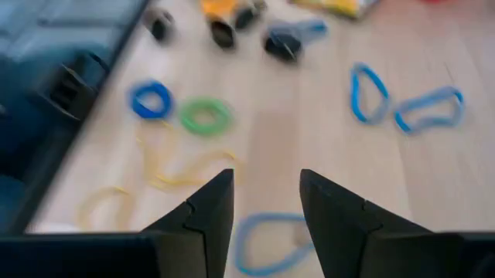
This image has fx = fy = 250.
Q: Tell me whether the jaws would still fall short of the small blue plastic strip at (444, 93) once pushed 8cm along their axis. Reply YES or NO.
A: YES
